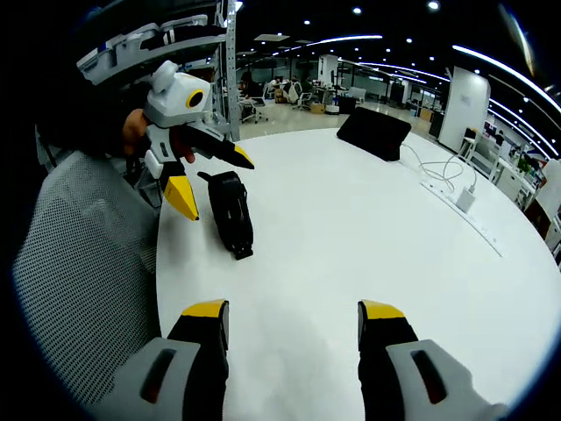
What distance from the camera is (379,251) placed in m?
0.236

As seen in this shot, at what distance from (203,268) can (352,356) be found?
20.3cm

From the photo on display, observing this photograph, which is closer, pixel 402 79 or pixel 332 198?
pixel 332 198

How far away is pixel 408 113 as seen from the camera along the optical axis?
428.2cm

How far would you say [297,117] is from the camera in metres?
3.736

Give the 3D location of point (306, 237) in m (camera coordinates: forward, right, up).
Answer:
(0.259, 0.027, -0.031)

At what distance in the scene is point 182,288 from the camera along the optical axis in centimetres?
19.3

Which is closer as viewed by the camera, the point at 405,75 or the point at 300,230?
the point at 300,230

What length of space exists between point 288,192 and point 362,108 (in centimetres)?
44.0

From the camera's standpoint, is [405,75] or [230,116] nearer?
[230,116]

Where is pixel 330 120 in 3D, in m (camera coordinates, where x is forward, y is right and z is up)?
(3.612, 0.931, 2.055)

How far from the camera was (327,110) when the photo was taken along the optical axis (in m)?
4.125

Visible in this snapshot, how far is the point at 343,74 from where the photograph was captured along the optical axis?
4490 millimetres

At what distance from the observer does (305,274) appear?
21.4 cm

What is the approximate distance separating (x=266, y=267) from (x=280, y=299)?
47 millimetres

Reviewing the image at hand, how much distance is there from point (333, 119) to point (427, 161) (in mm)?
3788

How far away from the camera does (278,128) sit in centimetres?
311.8
